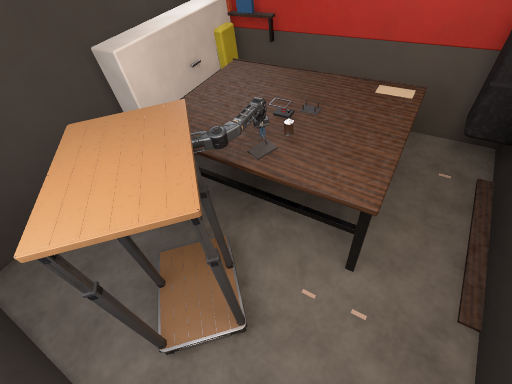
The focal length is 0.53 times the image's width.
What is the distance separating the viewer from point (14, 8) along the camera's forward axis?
1975 millimetres

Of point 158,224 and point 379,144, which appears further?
point 379,144

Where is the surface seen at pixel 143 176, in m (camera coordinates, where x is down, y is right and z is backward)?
(-0.057, -0.417, -1.031)

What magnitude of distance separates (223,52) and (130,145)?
249.0 centimetres

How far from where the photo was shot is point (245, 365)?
5.747ft

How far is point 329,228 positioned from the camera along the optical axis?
2362 millimetres

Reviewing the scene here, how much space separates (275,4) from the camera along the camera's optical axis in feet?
9.578

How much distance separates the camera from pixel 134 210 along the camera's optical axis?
92.1cm

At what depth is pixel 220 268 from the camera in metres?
1.223

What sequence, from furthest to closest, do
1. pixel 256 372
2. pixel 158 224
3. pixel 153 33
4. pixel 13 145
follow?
pixel 153 33 > pixel 13 145 > pixel 256 372 > pixel 158 224

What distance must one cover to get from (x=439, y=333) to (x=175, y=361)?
5.558 ft

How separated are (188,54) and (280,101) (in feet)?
4.121

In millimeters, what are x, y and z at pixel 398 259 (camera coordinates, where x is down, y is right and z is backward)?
(512, 1081, -2111)

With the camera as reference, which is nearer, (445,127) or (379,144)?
(379,144)

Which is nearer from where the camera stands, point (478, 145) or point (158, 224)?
point (158, 224)

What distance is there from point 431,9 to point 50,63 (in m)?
3.155

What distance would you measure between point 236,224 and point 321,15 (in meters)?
2.219

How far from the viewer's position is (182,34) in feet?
9.009

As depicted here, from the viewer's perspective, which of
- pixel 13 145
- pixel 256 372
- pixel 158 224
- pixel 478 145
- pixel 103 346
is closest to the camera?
pixel 158 224

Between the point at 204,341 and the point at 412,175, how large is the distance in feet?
7.585

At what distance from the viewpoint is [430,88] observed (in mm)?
2708

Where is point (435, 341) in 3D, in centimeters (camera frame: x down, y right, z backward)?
(92.8, 111.4, -172.8)

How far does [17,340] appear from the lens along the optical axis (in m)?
1.801
